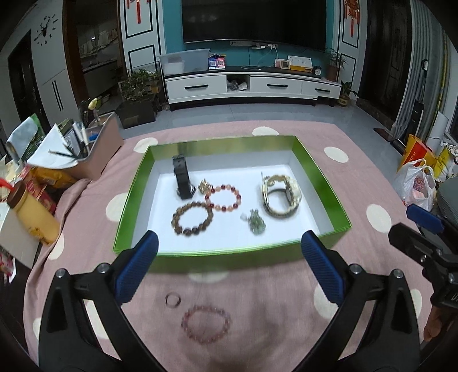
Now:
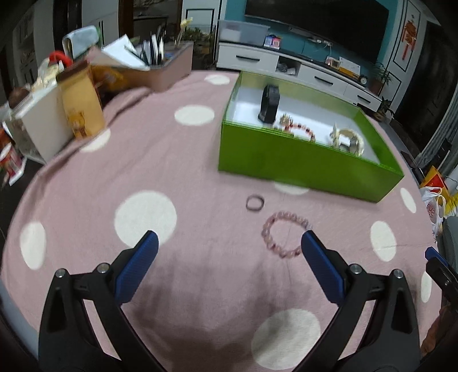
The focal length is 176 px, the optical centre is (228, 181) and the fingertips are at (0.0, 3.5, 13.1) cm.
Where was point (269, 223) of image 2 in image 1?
[185, 317]
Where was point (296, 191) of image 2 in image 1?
[214, 278]
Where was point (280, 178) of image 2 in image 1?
[194, 270]
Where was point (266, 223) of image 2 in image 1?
[183, 317]
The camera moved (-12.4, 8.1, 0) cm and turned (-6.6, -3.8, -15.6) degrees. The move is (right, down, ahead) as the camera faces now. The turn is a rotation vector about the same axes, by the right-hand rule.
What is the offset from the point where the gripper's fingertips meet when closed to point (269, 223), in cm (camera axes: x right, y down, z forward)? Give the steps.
Match in image 1: (185, 317)
Lens distortion: too large to triangulate
Depth ~ 18.3 cm
Right of the camera = (x - centre x) * depth / focal length = (269 - 228) * 18.3 / 176 = 4.3 cm
Down from the camera = (y - centre y) * depth / focal length = (223 - 181) * 18.3 / 176 = 4.4 cm
From the fingertips = (right, down, depth) - fingertips = (4.3, 4.4, 18.3) - (0.0, 3.5, 13.1) = (4.3, 0.9, 5.2) cm
Would the fingertips close on that exact spot? no
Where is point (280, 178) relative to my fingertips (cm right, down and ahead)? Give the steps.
Match in image 1: (194, 270)
Lens distortion: too large to triangulate
Depth ~ 21.4 cm
Right of the camera = (x - centre x) * depth / focal length = (280 - 228) * 21.4 / 176 = 6.3 cm
Down from the camera = (y - centre y) * depth / focal length = (178 - 181) * 21.4 / 176 = -0.4 cm
From the fingertips = (right, down, depth) - fingertips = (6.3, -0.4, 21.4) - (0.0, 3.5, 13.1) = (6.3, -3.9, 8.3) cm
Would the fingertips close on that exact spot? no
